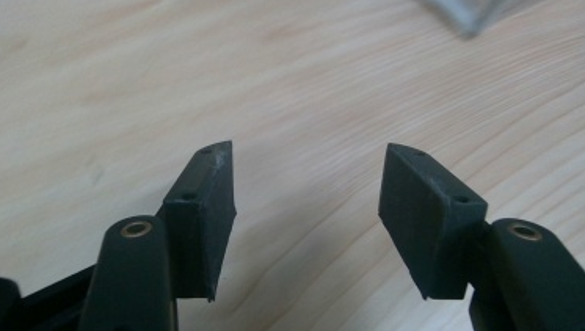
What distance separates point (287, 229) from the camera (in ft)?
0.43

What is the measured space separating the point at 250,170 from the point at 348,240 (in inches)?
1.88

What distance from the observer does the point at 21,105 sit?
0.15 m

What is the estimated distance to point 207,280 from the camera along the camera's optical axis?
0.08 metres

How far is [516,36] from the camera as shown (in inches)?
7.18

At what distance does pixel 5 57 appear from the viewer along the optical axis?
15.8 centimetres

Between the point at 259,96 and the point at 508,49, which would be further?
the point at 508,49

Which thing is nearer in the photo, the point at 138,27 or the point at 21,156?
the point at 21,156

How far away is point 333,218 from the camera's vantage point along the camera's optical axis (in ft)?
0.44

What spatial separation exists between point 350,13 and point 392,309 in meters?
0.15

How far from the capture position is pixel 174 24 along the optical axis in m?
0.17

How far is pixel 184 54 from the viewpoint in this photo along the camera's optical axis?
16.5 cm

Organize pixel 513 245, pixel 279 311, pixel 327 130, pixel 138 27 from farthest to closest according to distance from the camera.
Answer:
pixel 138 27 → pixel 327 130 → pixel 279 311 → pixel 513 245

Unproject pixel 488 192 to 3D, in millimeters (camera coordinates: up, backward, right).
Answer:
(-11, -142, 80)

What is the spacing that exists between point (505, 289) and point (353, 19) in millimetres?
156

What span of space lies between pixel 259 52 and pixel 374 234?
102mm

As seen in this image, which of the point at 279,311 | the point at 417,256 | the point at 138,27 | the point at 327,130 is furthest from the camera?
the point at 138,27

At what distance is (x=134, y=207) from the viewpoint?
13.0 cm

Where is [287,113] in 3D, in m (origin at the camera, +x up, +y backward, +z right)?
(0.023, -0.153, -0.002)

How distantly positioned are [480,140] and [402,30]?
0.07 meters

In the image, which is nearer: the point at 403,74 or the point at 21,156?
the point at 21,156

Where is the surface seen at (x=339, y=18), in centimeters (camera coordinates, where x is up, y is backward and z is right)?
(7.9, -18.1, 2.5)

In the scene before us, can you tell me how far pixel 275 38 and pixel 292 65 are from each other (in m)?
0.02
